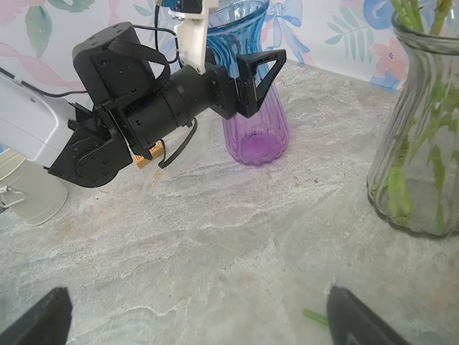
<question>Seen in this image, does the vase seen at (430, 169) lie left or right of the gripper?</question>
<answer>right</answer>
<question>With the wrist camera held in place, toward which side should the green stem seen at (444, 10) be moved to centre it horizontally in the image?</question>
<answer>left</answer>
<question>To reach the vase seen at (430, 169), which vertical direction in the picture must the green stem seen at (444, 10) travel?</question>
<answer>down</answer>
